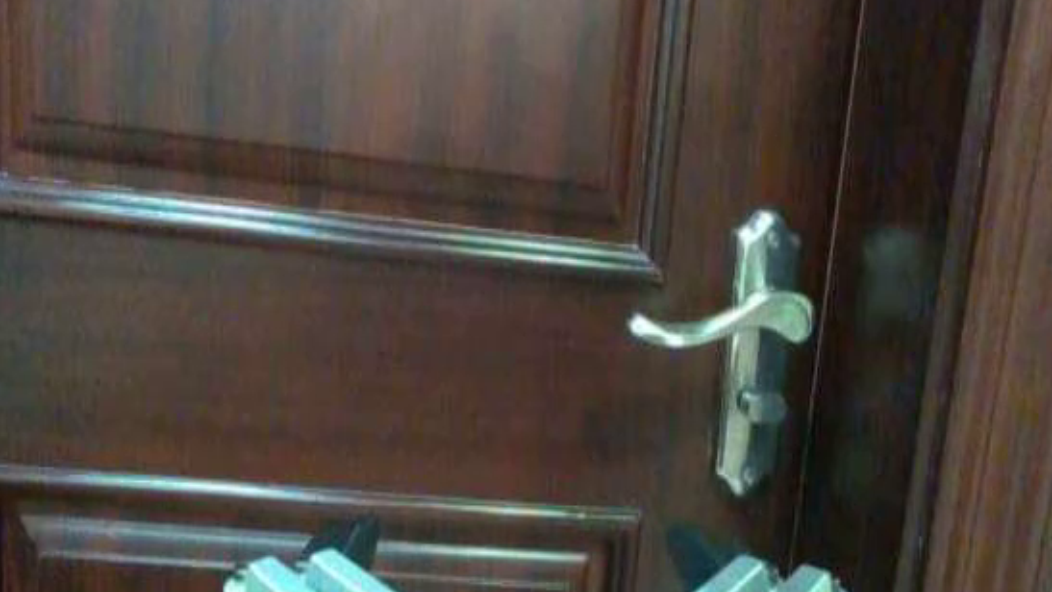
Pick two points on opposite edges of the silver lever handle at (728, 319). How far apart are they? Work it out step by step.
Actual span ≈ 11.7 cm
Edges: (629, 324), (812, 315)
Span in pixels = √((812 - 629)² + (324 - 315)²) = 183 px
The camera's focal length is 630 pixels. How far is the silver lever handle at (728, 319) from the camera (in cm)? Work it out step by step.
Depth = focal length · actual span / span in pixels = 630 · 11.7 / 183 = 40.3 cm
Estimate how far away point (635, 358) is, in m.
0.424
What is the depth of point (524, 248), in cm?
40.8
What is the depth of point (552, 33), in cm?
39.3
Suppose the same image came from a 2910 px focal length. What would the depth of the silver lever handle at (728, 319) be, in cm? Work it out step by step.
Depth = focal length · actual span / span in pixels = 2910 · 11.7 / 183 = 186.0 cm
